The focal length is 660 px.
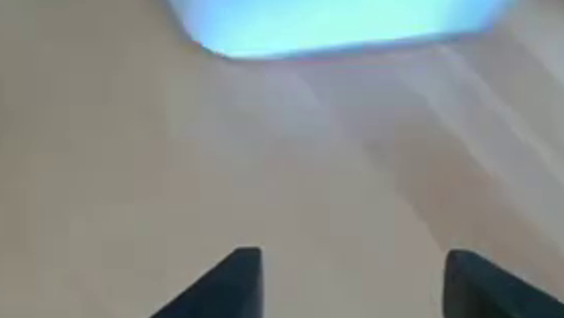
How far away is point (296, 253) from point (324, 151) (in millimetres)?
54

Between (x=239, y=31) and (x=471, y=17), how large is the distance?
0.442 ft

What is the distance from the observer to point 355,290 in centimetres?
23.8

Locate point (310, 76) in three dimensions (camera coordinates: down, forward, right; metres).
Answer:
(-0.038, 0.307, 0.013)

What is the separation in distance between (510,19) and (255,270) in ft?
1.096

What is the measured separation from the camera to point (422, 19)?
0.336m

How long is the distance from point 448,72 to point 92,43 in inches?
6.82

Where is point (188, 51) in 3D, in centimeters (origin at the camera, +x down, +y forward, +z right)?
(-4.7, 29.6, -4.1)

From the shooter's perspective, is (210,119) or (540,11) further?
(540,11)

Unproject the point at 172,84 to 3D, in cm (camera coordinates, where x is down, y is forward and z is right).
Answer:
(-3.1, 28.0, -4.6)

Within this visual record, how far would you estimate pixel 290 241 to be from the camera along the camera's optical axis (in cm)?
24.5

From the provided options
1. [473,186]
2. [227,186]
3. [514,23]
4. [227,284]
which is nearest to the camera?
[227,284]

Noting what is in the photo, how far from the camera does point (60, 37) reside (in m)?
0.281

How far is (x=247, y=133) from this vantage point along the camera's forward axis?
0.273 metres

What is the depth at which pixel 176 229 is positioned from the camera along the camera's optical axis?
0.235m

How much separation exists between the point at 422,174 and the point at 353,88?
54 millimetres

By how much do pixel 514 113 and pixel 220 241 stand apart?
0.173 m

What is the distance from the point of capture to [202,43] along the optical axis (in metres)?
0.301

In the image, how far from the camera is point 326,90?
302 mm

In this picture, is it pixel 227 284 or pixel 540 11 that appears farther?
pixel 540 11

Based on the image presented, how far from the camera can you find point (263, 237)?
0.795ft

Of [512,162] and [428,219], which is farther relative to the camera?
[512,162]

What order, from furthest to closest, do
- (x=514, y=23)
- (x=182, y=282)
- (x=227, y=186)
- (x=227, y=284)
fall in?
(x=514, y=23), (x=227, y=186), (x=182, y=282), (x=227, y=284)
